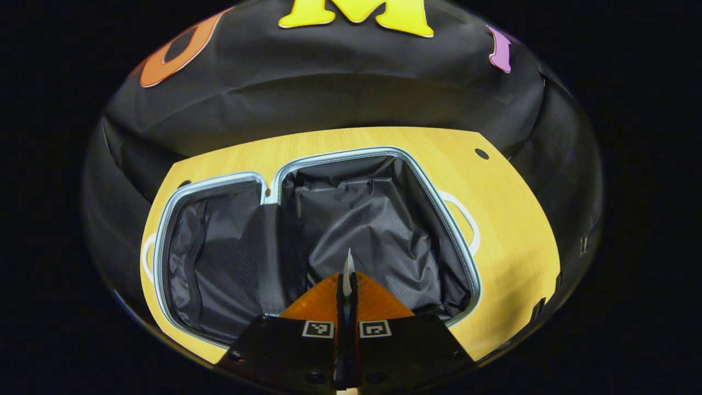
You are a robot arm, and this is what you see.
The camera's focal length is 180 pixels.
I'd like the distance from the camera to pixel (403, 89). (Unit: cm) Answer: Maybe 32.2 cm.
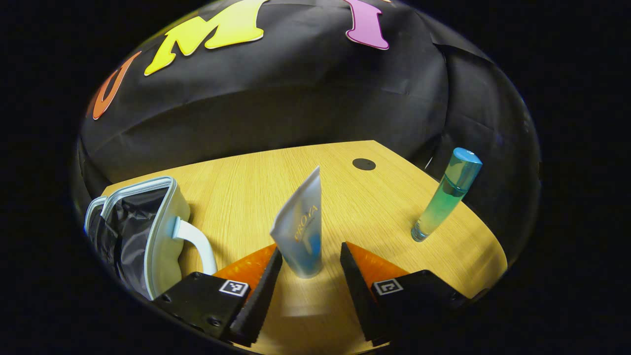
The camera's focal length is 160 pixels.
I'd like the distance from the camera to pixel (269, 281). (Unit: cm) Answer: Maybe 8.3 cm.
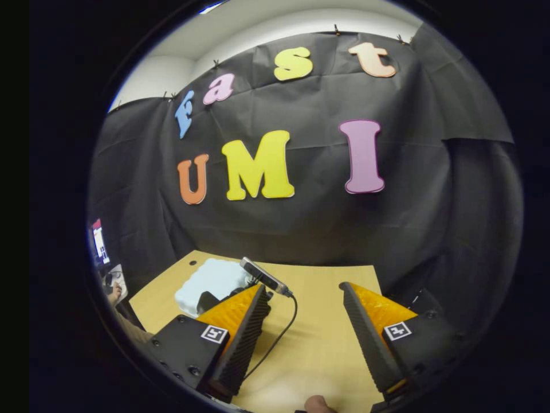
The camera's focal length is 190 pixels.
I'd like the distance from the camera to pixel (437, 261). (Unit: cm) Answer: Maybe 62.8 cm.
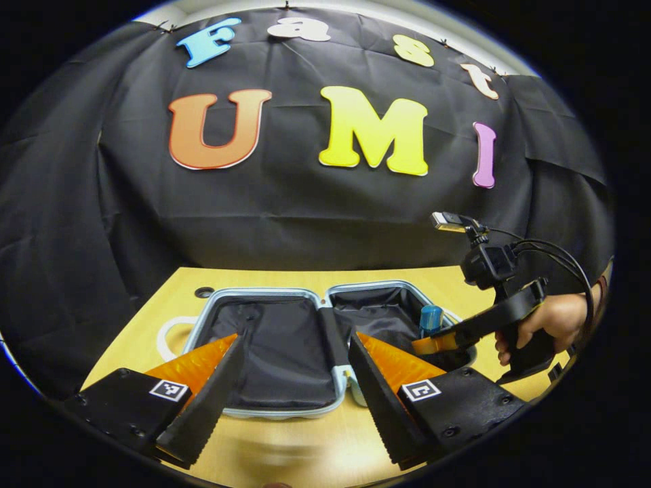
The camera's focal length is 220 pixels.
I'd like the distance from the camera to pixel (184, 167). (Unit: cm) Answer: Maybe 43.7 cm.
